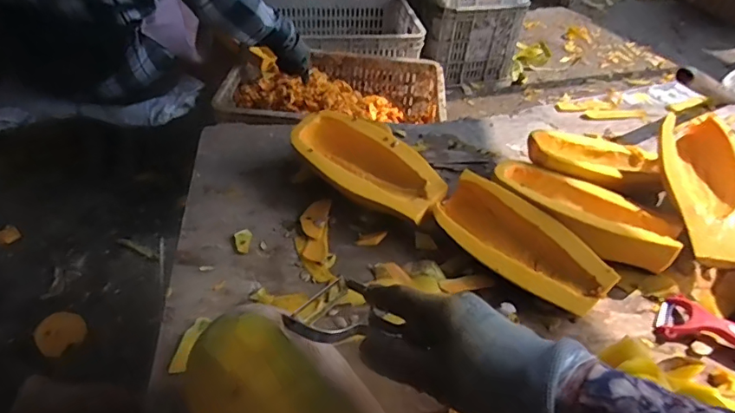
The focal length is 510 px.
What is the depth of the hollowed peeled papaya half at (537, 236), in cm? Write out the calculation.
Endpoints: (451, 193), (605, 296)
Actual size ≈ 23.7 cm
Size in the image = sqrt((605 - 451)^2 + (296 - 193)^2) = 185 px
Distance from the camera = focal length * actual size / size in the image = 510 * 23.7 / 185 = 65.3 cm
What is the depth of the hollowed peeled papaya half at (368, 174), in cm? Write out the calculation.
Endpoints: (308, 114), (428, 213)
Actual size ≈ 22.6 cm
Size in the image = sqrt((428 - 308)^2 + (213 - 114)^2) = 156 px
Distance from the camera = focal length * actual size / size in the image = 510 * 22.6 / 156 = 73.9 cm
